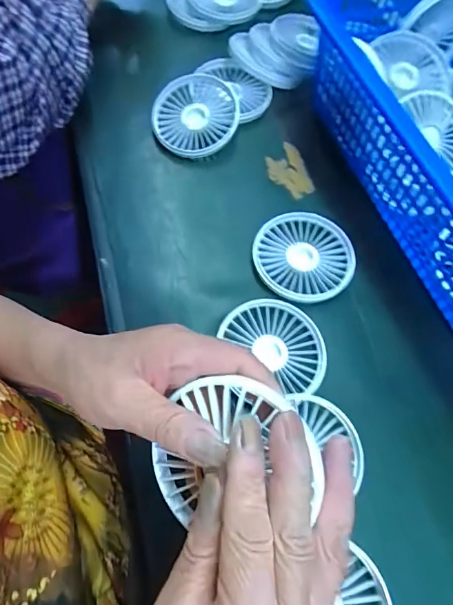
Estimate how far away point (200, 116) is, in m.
0.420
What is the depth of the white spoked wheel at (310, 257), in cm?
36.4
